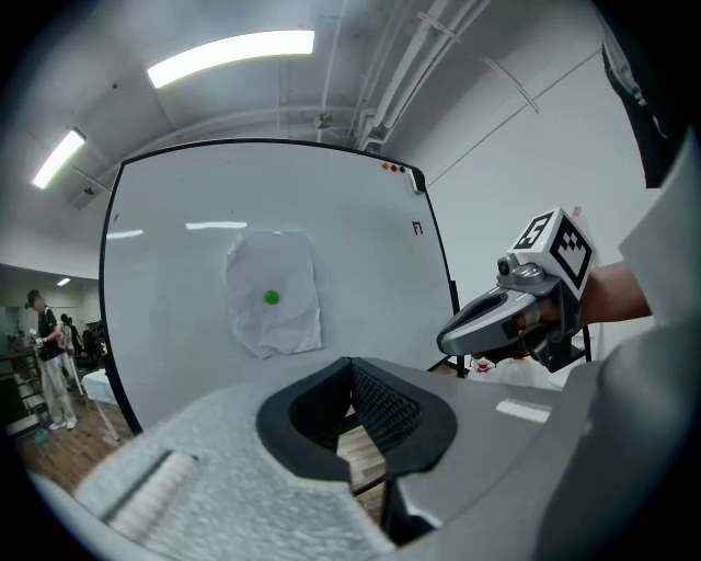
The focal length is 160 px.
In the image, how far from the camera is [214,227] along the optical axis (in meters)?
0.335

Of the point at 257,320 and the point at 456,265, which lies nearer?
the point at 257,320

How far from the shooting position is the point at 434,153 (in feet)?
4.809

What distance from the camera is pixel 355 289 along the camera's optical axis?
482mm

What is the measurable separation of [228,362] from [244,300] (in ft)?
0.501

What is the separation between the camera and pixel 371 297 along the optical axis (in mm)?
503

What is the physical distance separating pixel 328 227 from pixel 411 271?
341 millimetres

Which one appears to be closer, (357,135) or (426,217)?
(426,217)

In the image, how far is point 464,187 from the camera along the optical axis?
1.269m

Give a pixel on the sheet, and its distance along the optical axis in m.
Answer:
(274, 295), 0.379 m

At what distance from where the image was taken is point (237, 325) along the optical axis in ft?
1.088

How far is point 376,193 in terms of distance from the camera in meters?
0.580

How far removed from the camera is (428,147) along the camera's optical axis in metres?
1.496

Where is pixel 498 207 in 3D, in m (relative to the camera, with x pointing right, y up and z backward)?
(1.219, 0.585, -1.030)

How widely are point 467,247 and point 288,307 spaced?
166.1cm

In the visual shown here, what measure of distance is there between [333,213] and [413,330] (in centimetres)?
48.4

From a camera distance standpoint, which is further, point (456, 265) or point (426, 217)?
point (456, 265)

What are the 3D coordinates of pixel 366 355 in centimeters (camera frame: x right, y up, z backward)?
(4.6, -22.9, -46.4)
